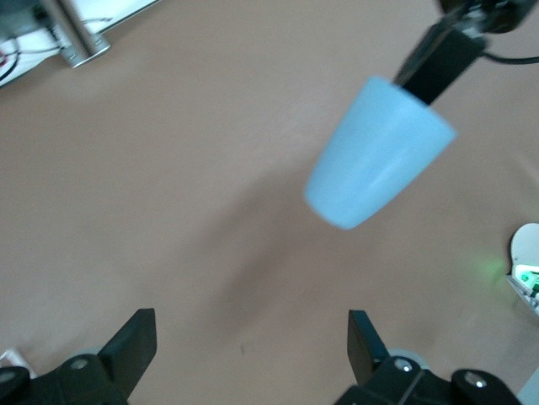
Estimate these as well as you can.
Moving straight along its axis, the tool tip reaches the level of the light-blue cup near 390,135 after 13.7 cm.
I need to move sideways to line up with the light-blue cup near 390,135, and the move is 11.6 cm to the right.
